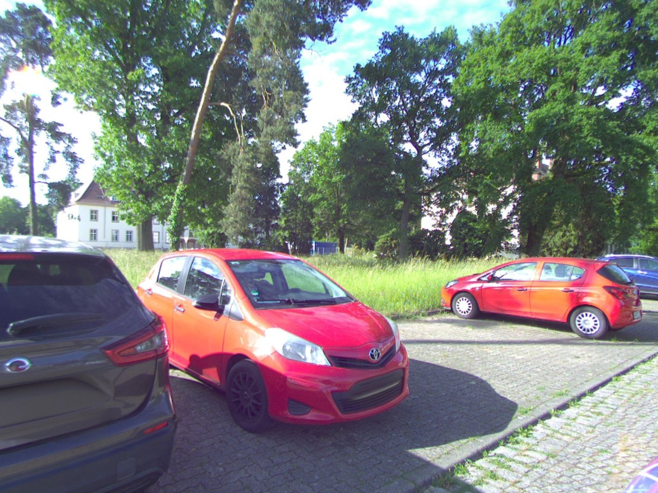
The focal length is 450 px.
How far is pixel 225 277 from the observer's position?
436 cm

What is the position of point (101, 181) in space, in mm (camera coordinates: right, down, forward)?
(-15566, -4262, 29695)

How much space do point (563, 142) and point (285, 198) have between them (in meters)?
31.4

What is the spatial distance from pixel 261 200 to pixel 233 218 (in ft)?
105

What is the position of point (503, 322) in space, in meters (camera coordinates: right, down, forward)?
(3.70, 1.57, 9.95)

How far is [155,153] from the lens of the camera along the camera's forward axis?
29795 millimetres

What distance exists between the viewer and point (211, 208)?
2798 centimetres

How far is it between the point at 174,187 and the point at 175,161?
65.2 inches

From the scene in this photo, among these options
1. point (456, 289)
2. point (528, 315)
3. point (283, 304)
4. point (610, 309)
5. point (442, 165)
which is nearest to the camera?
point (283, 304)

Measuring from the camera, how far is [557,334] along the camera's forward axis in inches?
356

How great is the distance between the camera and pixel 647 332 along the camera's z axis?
9789 millimetres

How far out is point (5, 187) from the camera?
124ft

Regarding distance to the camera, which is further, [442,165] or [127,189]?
[442,165]

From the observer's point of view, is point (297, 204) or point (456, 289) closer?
point (456, 289)

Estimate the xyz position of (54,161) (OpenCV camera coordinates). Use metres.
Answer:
(-25.34, -7.49, 39.60)

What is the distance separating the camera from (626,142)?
110ft

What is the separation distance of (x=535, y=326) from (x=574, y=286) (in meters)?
1.15

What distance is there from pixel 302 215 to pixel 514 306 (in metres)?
47.1

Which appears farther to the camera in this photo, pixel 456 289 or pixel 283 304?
pixel 456 289

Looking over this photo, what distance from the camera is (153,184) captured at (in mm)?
28353

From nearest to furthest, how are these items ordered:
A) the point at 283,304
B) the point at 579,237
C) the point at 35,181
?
the point at 283,304, the point at 35,181, the point at 579,237

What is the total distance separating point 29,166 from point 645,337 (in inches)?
1693

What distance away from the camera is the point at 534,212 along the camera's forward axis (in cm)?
3592
